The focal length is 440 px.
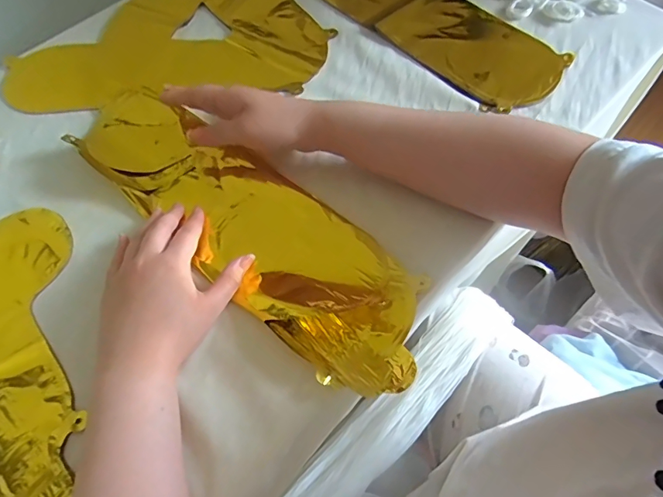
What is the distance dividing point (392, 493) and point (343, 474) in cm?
10.5

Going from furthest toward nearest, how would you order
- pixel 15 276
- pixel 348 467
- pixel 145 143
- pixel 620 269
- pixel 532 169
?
pixel 348 467 → pixel 145 143 → pixel 15 276 → pixel 532 169 → pixel 620 269

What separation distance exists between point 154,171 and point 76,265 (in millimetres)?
121

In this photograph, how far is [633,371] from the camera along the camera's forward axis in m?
0.653

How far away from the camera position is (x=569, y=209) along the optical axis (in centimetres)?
34.7

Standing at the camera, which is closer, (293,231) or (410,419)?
(293,231)

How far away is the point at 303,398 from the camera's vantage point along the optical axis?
352 mm

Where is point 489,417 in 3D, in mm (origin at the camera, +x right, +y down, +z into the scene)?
(191, 204, 533)

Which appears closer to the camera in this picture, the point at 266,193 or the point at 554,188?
the point at 554,188

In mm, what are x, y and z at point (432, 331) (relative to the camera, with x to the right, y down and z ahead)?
(136, 112, 593)

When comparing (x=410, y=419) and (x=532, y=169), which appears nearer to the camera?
(x=532, y=169)

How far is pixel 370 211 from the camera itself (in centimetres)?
44.7

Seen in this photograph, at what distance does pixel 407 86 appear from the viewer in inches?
19.68

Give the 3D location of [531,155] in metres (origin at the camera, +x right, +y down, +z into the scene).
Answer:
(0.160, -0.074, 0.352)

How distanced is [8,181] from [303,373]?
0.370m

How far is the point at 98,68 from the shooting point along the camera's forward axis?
53.1 cm

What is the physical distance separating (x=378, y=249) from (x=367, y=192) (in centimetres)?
7.4

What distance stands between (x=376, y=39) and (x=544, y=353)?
1.505 feet

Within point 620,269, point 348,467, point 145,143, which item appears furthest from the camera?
point 348,467

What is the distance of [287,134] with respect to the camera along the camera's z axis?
1.306ft

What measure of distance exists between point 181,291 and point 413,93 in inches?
12.99

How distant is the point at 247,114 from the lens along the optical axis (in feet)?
1.291

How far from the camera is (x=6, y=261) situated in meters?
0.410
